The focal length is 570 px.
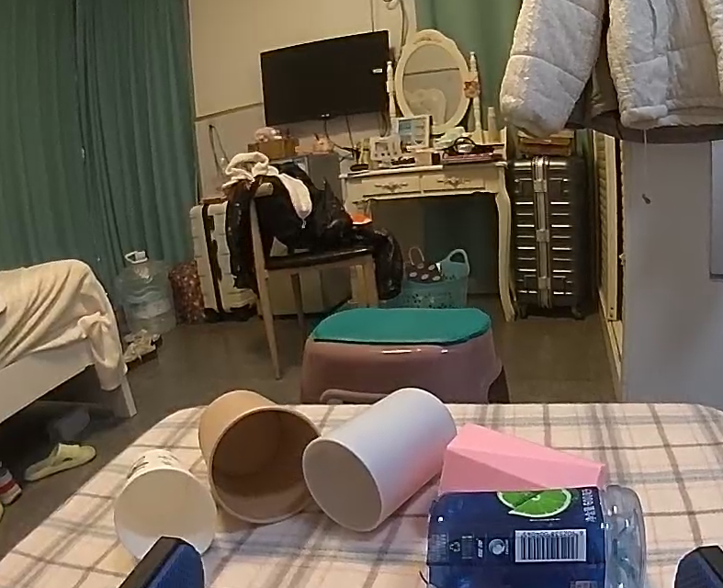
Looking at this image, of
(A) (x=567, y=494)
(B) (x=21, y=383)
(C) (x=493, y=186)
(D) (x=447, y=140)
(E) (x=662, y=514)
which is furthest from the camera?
(D) (x=447, y=140)

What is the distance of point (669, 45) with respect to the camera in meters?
0.90

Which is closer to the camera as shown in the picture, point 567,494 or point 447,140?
point 567,494

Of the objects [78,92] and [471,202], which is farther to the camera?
[78,92]

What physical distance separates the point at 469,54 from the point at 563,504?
8.829 ft

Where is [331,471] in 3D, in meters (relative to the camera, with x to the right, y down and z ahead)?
(-0.022, 0.116, 0.360)

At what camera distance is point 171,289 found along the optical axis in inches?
122.46

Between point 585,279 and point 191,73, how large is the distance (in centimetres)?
258.8

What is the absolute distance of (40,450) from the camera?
167.9cm

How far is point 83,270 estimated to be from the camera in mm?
1739

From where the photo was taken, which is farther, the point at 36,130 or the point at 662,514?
the point at 36,130

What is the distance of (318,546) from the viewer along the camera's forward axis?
0.35m

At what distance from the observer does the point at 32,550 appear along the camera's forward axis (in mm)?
367

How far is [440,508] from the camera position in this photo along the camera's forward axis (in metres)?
0.27

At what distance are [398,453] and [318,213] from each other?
1.74 m

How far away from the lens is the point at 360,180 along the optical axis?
2.56 m

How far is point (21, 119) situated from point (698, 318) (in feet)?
12.13

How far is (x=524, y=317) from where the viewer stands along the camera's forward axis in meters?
2.49

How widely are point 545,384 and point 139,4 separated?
3465 mm

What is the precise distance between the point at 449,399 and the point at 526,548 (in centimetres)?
62.1

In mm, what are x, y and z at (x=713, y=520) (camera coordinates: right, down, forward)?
(229, 144, 296)

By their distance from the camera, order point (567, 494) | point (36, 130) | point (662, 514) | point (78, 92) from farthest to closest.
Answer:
point (78, 92) > point (36, 130) > point (662, 514) > point (567, 494)

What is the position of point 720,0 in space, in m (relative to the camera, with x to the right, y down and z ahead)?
(0.644, -0.599, 0.818)
